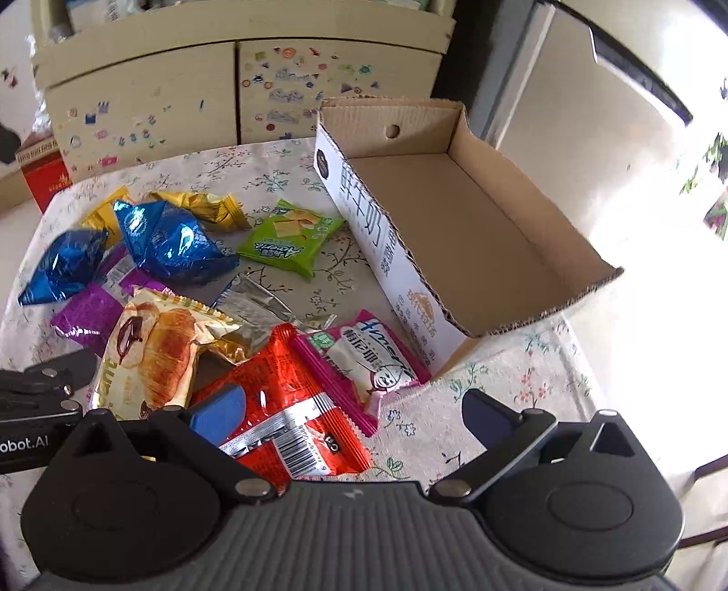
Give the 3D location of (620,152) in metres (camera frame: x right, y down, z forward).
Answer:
(0.528, -0.305, 0.447)

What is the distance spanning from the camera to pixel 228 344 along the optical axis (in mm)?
203

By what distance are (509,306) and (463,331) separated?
131mm

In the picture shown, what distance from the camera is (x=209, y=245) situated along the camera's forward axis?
228mm

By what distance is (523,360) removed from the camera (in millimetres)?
261

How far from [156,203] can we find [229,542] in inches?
9.83

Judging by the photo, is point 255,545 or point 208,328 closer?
point 255,545

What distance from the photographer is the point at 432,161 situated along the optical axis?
15.93 inches

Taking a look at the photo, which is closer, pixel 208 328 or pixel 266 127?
pixel 208 328

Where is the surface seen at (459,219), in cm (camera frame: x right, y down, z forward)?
(11.6, -9.5, 34.5)

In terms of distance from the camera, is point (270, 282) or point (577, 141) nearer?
point (270, 282)

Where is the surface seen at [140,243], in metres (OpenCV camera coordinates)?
(-0.157, -0.045, 0.203)

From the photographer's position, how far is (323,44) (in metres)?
0.311

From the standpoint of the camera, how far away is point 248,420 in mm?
159

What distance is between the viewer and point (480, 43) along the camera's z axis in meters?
0.364

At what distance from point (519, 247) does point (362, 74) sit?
11.74 inches

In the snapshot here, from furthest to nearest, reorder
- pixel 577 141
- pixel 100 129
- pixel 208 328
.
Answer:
pixel 577 141 → pixel 100 129 → pixel 208 328

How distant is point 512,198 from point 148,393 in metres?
0.394

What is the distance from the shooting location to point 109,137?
0.307 m

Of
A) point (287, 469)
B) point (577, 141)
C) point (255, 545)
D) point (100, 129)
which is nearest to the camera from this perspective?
point (255, 545)

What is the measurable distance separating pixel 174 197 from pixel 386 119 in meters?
0.254

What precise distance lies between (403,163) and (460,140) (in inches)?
3.66

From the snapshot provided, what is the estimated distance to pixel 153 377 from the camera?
0.152 meters
